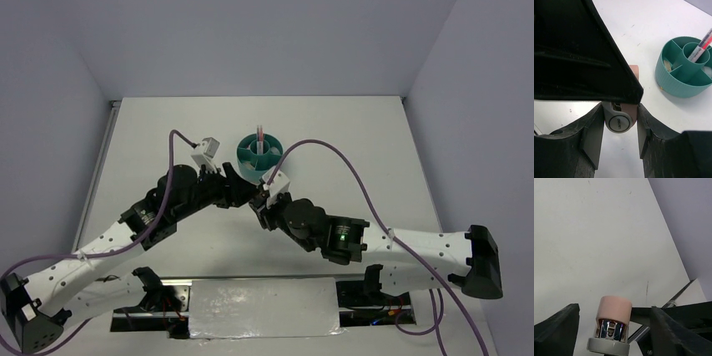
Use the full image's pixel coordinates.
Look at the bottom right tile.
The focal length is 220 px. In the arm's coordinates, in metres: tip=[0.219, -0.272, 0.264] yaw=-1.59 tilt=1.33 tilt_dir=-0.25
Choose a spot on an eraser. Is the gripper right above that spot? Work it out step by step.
Eraser: pixel (612, 320)
Where the gripper would land: (613, 310)
Offset right in the picture ≈ -0.008 m
Offset up in the picture ≈ -0.009 m
Picture right, in the arm's axes = (cos(yaw), sin(yaw)) = (cos(-1.59), sin(-1.59)) = (-0.019, -1.000)
Picture up, in the arm's axes = (-sin(yaw), cos(yaw)) = (1.000, -0.019)
Move = offset right · picture right + offset up · picture up = -0.008 · (-0.019, -1.000) + (-0.009) · (1.000, -0.019) = (-0.009, 0.008) m
Goal = tip + move = (0.219, -0.272) + (-0.009, 0.008) = (0.210, -0.264) m
Length of the move = √((-0.009)² + 0.008²) = 0.012 m
Lined up (within 0.02 m)? 0.012 < 0.02, so yes
